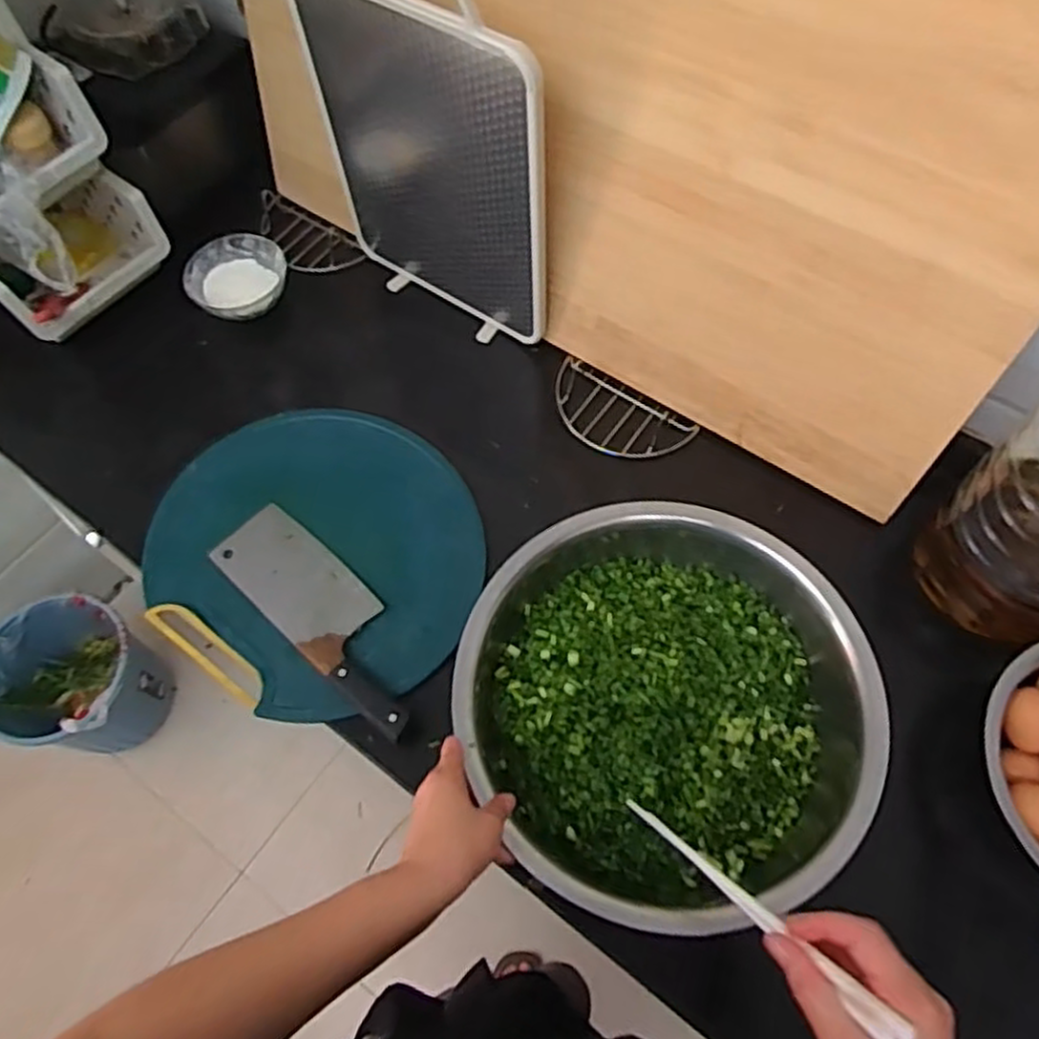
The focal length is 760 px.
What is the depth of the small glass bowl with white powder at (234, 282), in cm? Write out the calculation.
Opposite edges: (182, 276), (286, 276)
Physical size ~ 13.0 cm
Size in the image = 286 - 182 = 104 px
Depth = focal length * physical size / size in the image = 760 * 13.0 / 104 = 95.0 cm
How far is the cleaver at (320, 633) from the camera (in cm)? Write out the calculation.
Opposite edges: (224, 539), (407, 722)
Physical size ~ 25.7 cm
Size in the image = sqrt((407 - 224)**2 + (722 - 539)**2) = 259 px
Depth = focal length * physical size / size in the image = 760 * 25.7 / 259 = 75.4 cm
